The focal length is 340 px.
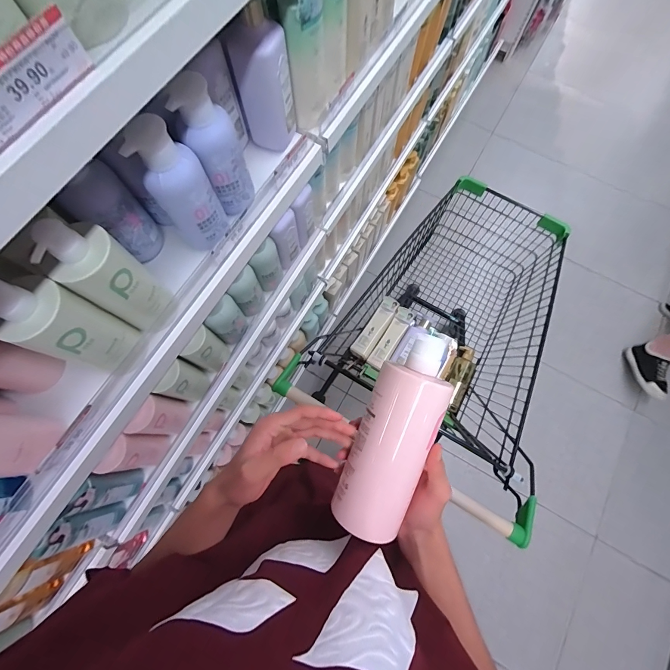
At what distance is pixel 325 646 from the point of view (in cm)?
23.8

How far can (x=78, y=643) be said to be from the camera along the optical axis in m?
0.24

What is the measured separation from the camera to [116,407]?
504 millimetres

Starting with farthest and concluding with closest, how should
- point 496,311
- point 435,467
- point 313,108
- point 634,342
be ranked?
point 634,342 > point 496,311 > point 313,108 > point 435,467

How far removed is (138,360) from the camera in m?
0.52

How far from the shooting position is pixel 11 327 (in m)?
0.35

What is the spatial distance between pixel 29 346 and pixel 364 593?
42.8cm

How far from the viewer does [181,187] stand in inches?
17.72

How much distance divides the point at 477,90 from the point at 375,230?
1283mm

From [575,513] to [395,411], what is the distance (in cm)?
157.6

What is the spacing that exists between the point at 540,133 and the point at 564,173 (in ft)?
1.22

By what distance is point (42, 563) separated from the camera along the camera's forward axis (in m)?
0.57

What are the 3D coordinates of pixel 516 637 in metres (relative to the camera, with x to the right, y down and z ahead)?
(0.709, 1.179, 1.307)

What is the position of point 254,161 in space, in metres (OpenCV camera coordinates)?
(-0.158, -0.340, 0.658)

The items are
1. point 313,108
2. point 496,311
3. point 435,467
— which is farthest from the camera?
point 496,311

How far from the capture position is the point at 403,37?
765 mm

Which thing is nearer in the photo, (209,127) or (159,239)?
(209,127)

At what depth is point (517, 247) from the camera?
1.10 metres

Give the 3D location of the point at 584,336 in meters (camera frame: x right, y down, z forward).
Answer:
(1.204, 0.009, 1.619)

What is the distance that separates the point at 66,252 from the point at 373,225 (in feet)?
3.91

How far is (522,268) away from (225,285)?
98.9cm

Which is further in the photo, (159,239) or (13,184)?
(159,239)

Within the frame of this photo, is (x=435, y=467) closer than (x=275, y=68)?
Yes
